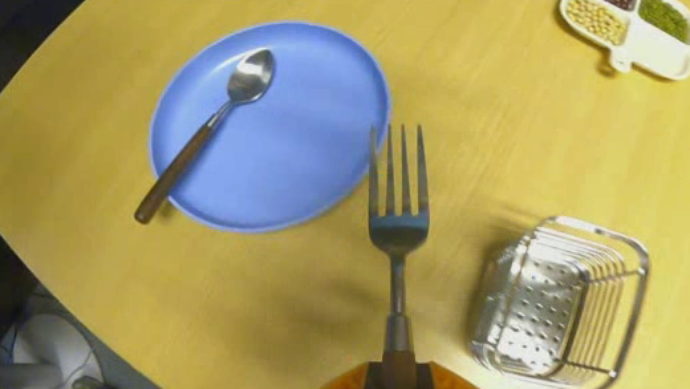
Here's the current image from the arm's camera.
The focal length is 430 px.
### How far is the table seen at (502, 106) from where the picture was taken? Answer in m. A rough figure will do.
0.35

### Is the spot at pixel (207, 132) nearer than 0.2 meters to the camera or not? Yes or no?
No.

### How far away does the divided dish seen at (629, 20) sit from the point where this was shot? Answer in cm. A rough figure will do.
35

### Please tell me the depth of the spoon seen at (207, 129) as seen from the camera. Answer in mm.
342

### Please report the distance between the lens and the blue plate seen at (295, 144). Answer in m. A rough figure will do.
0.35

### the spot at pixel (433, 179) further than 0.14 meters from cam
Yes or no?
Yes.

